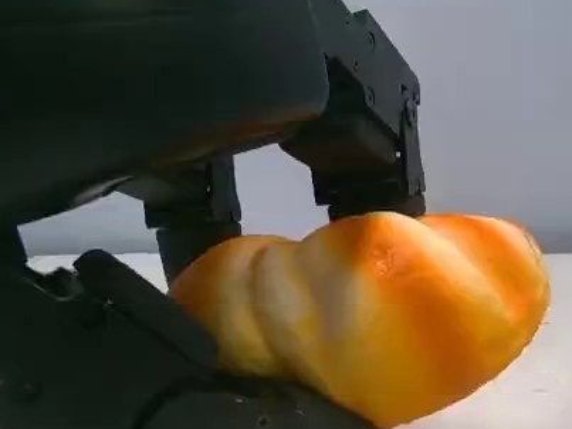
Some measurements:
Given point 541,411 and point 538,154, return the one farther from the camera.
point 538,154
How long would a straight line from point 517,114 to point 541,411 be?
24.0 cm
Next: depth of point 257,178 minus depth of point 561,337.
18.2 cm
Point 257,225 is less than 90 cm from camera, true? True or false?
true
i need the depth for point 535,186
40.0 cm
